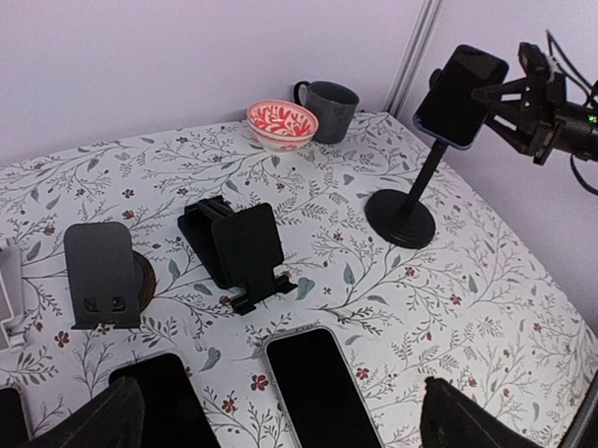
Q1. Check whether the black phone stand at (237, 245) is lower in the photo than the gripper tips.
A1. no

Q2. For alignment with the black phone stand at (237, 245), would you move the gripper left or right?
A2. left

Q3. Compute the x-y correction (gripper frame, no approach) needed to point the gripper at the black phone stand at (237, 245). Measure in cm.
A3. left 4.1 centimetres, then down 6.3 centimetres

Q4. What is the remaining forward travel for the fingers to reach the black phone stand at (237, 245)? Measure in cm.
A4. ~22.1 centimetres

